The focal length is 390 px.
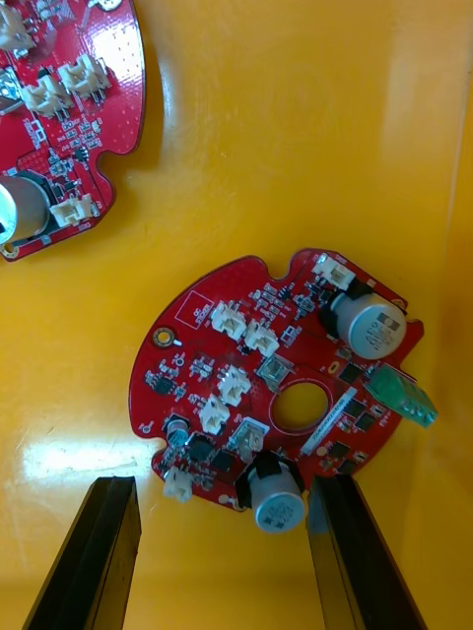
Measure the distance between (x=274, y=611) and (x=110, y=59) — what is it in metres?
0.201

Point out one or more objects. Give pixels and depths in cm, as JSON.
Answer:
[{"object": "round red circuit board", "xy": [266, 383], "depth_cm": 11.5}]

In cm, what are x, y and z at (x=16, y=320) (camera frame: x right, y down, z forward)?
(-6.7, 0.5, 12.3)

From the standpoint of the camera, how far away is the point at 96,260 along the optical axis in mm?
117

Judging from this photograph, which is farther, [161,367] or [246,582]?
[246,582]

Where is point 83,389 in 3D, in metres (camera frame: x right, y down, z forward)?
(-0.048, 0.028, 0.129)

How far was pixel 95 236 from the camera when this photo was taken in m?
0.116

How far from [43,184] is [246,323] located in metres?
0.065

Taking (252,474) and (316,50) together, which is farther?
(252,474)

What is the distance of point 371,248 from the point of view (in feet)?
0.383

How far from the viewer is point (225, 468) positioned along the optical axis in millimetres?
127

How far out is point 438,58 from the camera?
0.337 ft

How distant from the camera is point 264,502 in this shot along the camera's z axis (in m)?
0.116

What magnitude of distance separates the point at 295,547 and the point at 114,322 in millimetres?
110

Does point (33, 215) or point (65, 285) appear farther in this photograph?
point (65, 285)

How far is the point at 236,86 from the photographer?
105 mm

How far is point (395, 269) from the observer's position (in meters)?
0.118

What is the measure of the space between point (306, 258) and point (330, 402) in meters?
0.049
